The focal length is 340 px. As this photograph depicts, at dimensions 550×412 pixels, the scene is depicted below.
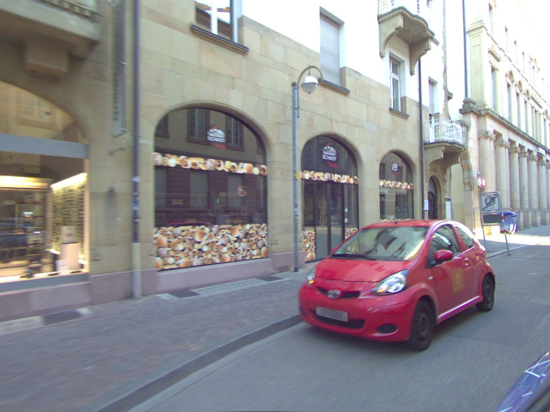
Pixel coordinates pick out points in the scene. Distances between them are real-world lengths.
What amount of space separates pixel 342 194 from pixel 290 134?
2998mm

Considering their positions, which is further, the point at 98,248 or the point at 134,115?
the point at 134,115

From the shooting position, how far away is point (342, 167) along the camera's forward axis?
11857mm

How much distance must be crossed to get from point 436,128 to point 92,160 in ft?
48.9

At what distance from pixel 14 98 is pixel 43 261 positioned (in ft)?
9.36

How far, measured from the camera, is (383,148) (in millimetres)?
12096

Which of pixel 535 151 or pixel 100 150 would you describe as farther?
pixel 535 151

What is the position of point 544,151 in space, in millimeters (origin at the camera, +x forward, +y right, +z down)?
(32368, 24789, -4823)

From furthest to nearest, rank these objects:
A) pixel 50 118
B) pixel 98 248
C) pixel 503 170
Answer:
1. pixel 503 170
2. pixel 50 118
3. pixel 98 248

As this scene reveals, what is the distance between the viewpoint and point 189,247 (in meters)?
6.94

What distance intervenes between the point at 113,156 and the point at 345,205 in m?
7.43

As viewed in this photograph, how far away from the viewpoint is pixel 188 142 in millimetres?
11175

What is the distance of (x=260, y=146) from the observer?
8.75 meters

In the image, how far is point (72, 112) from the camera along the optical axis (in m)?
5.35

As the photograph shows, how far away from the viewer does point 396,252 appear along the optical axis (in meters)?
5.57

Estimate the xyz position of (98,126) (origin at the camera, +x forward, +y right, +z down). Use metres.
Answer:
(5.57, -2.95, -1.27)

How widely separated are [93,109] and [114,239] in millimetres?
2129

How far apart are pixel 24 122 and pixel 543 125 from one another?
135 feet

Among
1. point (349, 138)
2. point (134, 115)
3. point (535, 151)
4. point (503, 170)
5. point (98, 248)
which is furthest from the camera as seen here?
point (535, 151)

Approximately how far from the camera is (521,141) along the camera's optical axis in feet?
86.3

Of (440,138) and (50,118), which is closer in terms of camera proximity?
(50,118)

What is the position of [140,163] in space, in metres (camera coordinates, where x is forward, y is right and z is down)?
(6.05, -2.43, -0.74)

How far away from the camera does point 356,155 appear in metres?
11.2
